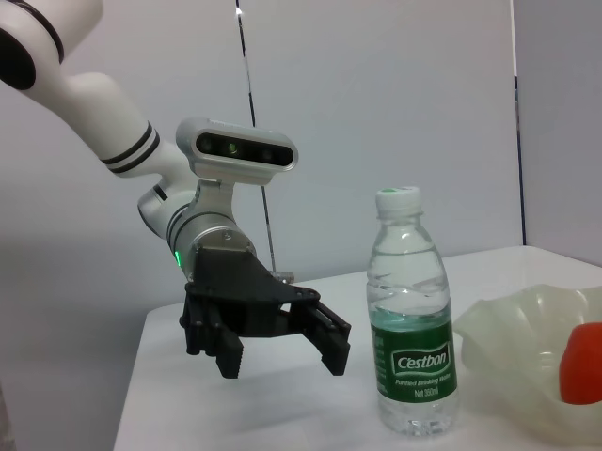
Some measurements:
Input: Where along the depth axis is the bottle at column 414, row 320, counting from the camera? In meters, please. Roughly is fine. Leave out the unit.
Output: 0.39
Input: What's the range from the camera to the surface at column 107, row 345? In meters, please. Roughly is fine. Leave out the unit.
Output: 0.84
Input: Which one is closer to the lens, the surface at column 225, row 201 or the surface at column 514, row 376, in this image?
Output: surface at column 514, row 376
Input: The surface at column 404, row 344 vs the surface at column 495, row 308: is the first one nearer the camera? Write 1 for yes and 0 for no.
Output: 1
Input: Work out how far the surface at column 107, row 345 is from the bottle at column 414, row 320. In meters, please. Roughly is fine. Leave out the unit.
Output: 0.59
